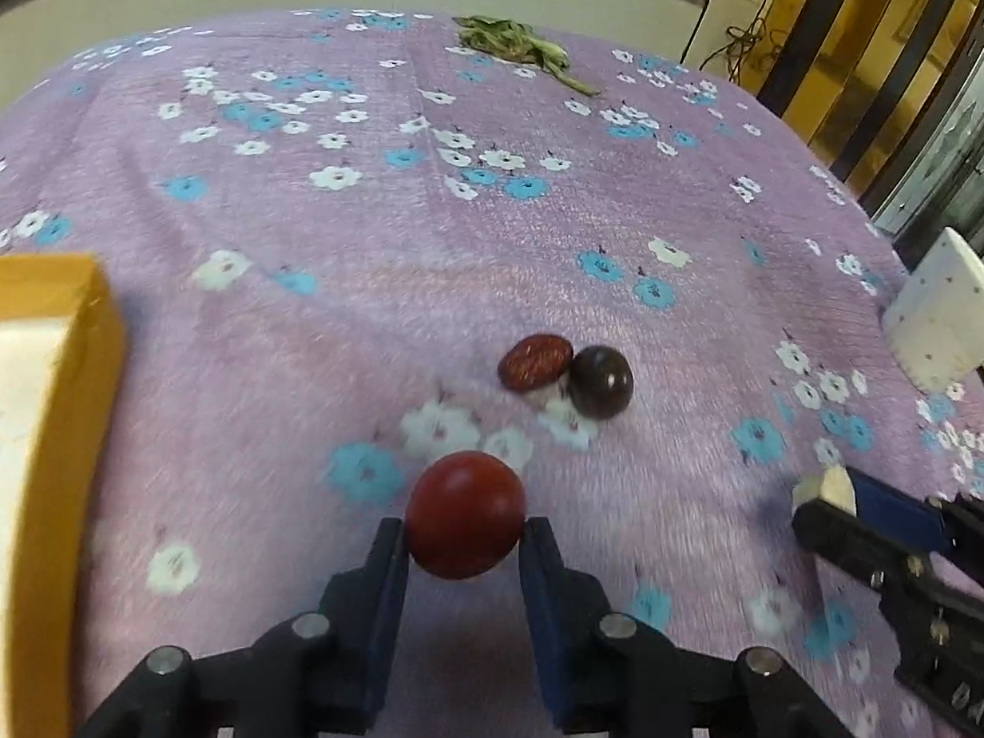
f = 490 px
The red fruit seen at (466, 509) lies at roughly 10.9 centimetres from the camera.
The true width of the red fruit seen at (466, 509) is 2.8 centimetres.
